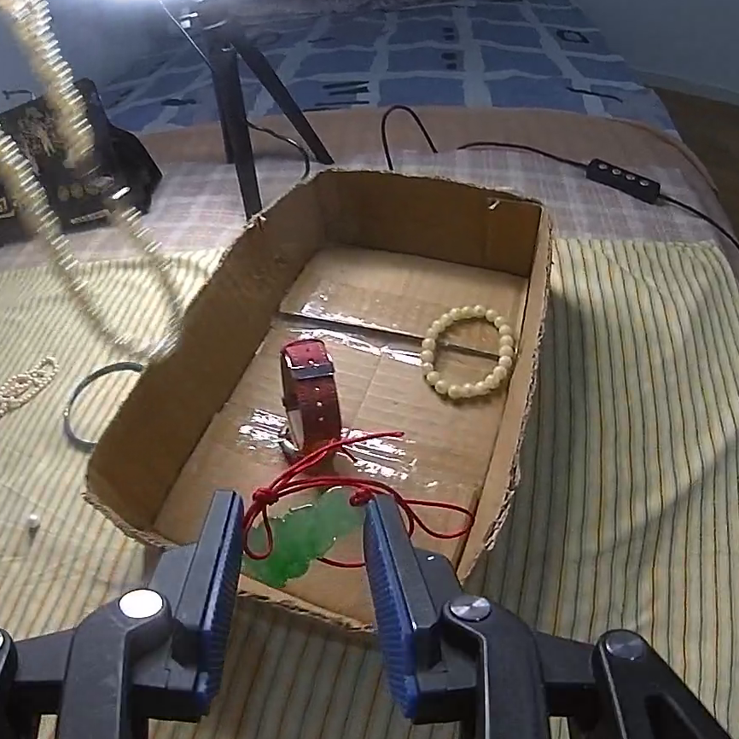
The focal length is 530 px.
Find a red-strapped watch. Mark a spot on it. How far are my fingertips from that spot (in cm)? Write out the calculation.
Where the fingertips would meet: pixel (300, 512), depth ~ 12.9 cm
Red-strapped watch: pixel (313, 393), depth ~ 23.8 cm
Ahead = object depth - fingertip depth = 23.8 - 12.9 = 10.9 cm
Right of the fingertips ~ 0.7 cm
Down from the fingertips ~ -2.5 cm
Straight-line distance = sqrt(ahead**2 + right**2 + down**2) = sqrt(10.9**2 + 0.7**2 + (-2.5)**2) = 11.2 cm
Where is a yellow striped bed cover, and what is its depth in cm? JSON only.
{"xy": [650, 474], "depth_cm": 22.7}
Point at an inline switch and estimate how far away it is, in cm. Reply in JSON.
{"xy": [630, 176], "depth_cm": 37.2}
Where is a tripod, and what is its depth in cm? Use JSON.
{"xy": [232, 100], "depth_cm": 40.1}
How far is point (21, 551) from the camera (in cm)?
28.0
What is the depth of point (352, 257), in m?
0.372
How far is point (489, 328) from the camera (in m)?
0.306
